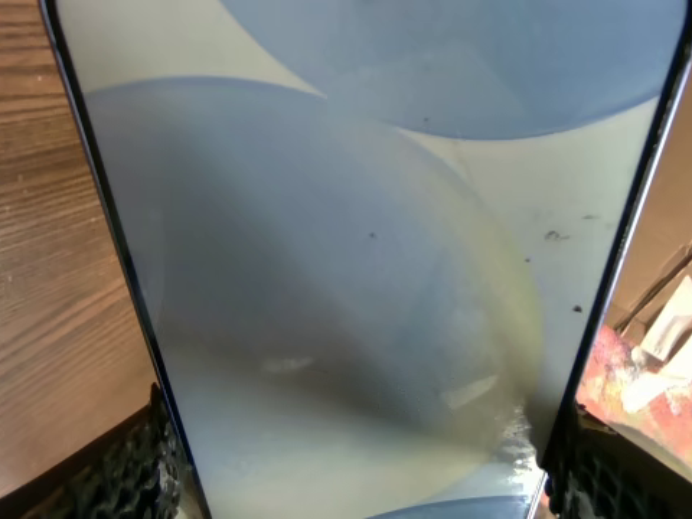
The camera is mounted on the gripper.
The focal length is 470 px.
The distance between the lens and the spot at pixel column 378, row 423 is 3 inches.
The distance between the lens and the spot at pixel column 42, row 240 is 9 inches.
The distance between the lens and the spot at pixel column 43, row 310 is 10 inches.
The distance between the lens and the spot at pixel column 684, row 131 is 28 inches.
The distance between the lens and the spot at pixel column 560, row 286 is 3 inches.
